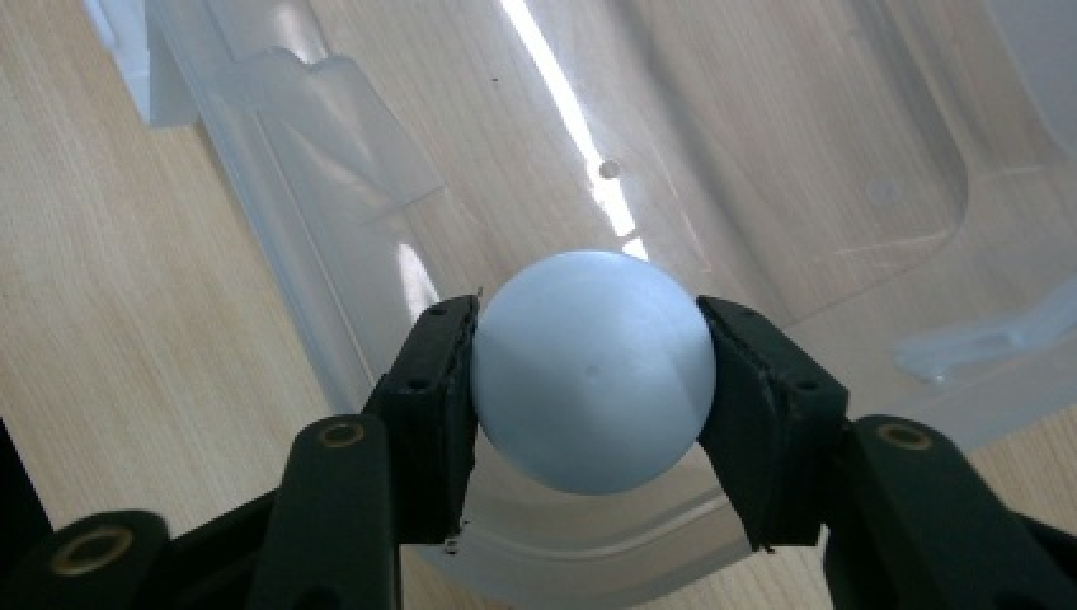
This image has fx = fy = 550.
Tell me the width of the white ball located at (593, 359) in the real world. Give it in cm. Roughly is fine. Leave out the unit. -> 4
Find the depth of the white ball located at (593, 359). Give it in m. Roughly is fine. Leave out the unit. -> 0.08
